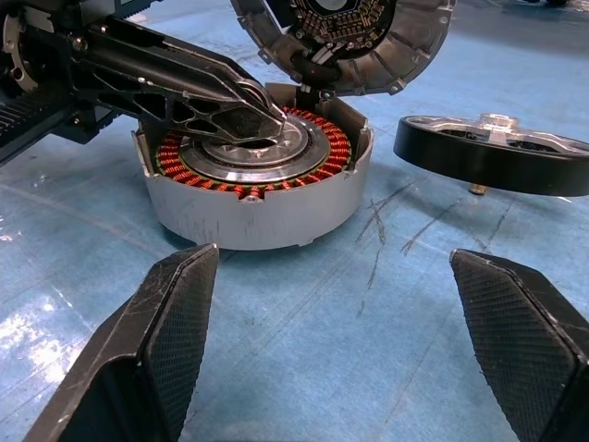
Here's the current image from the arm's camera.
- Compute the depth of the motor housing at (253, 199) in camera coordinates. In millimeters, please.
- 117 millimeters.
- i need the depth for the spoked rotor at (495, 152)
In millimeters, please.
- 140 millimeters.
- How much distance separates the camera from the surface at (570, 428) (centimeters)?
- 6.1 centimeters.
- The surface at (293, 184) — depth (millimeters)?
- 132 millimeters.
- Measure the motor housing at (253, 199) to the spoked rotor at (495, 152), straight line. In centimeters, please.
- 9.4 centimeters.
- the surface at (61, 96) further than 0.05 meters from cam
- Yes.
